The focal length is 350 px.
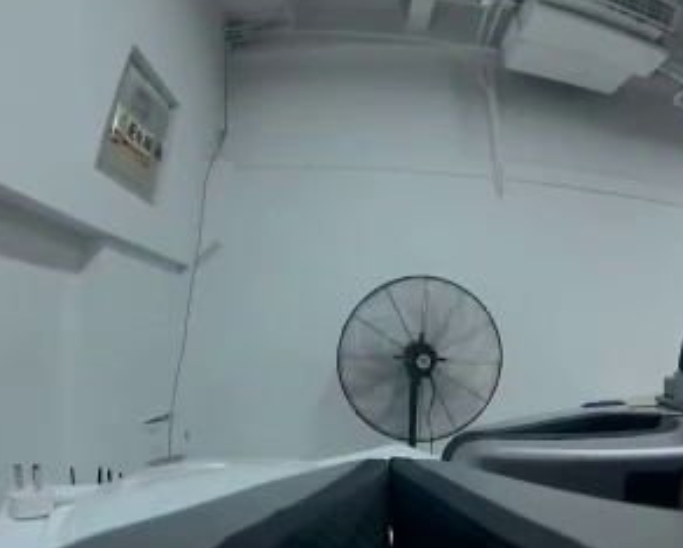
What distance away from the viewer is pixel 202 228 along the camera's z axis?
1984 millimetres

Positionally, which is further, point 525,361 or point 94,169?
point 525,361

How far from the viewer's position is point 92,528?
20.1 centimetres

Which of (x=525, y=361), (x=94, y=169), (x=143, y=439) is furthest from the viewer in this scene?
(x=525, y=361)

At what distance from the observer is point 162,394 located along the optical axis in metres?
1.657

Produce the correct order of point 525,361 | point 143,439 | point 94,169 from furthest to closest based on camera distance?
point 525,361 → point 143,439 → point 94,169

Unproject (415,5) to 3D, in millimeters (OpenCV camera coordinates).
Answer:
(433, -1722, 1913)

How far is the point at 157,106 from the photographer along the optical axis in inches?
59.00

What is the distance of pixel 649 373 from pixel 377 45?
283.2 cm

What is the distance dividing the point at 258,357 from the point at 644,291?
8.001ft

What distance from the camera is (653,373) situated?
173.1 cm

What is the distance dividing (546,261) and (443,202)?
0.720 meters

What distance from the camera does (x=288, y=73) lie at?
214.4 cm

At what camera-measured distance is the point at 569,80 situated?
1.919 meters

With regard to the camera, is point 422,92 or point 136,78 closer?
point 136,78

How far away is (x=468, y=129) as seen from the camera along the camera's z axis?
2.051 metres

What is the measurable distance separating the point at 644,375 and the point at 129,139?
3.087 meters

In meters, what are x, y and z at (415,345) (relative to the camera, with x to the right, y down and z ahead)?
(0.343, 0.337, 1.608)

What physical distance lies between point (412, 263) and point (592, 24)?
5.701 feet

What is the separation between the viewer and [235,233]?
197.8 cm

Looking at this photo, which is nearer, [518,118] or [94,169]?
[94,169]

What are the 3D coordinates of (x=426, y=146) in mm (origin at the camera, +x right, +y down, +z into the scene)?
(511, -783, 2041)

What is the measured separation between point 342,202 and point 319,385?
101.8 cm
